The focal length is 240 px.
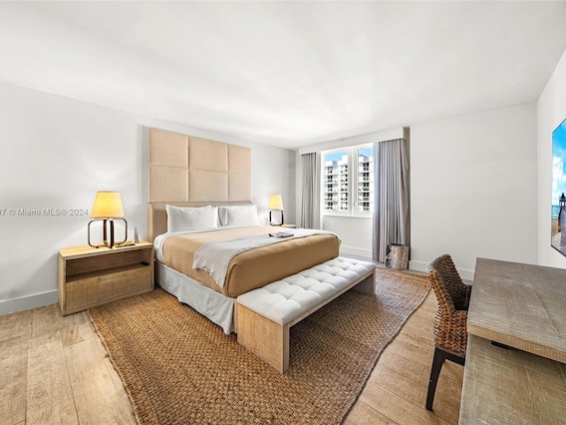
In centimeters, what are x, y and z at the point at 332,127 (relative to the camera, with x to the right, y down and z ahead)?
(84, -146, 407)

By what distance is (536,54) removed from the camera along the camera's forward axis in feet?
6.73

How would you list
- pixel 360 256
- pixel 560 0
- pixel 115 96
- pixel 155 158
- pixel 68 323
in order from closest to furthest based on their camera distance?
pixel 560 0 < pixel 68 323 < pixel 115 96 < pixel 155 158 < pixel 360 256

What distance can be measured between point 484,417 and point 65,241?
3.83 metres

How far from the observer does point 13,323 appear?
2.23 meters

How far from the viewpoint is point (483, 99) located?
2.94 meters

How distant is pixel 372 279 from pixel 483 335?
2.04 m

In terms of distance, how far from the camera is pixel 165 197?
360 cm

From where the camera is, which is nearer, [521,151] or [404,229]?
[521,151]

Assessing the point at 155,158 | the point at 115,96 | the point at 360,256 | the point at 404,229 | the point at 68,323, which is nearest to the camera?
the point at 68,323

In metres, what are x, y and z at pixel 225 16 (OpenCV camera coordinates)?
(-0.39, -1.34, 1.61)

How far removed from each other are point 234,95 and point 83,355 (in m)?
2.86

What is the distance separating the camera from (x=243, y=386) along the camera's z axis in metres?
1.51

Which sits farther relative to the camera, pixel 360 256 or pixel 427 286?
pixel 360 256

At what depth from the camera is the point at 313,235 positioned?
3.01 meters

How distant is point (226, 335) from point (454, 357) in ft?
5.44

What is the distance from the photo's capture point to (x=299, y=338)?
80.2 inches

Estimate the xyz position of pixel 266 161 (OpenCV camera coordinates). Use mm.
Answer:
(-375, -1149, 5291)

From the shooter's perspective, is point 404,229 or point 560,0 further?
point 404,229

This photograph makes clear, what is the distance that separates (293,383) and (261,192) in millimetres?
4032

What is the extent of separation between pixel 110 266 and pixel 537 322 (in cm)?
387

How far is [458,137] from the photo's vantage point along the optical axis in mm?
3548

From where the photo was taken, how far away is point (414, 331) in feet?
7.13
